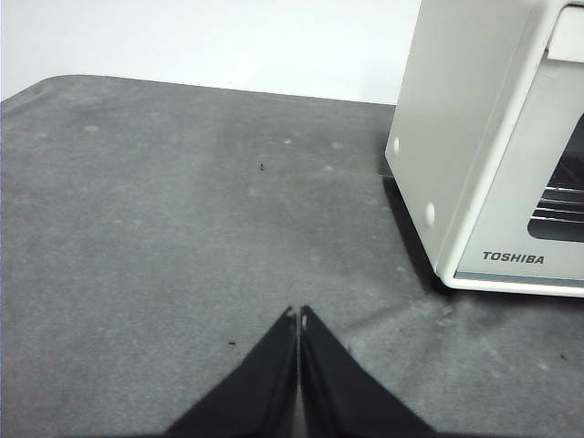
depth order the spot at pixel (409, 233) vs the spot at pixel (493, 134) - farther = spot at pixel (409, 233)
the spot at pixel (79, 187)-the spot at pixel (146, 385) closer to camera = spot at pixel (146, 385)
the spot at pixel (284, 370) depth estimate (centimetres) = 8.8
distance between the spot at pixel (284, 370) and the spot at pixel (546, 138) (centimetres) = 20.3
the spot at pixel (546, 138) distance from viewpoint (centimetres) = 22.1
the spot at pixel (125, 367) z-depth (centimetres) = 23.4
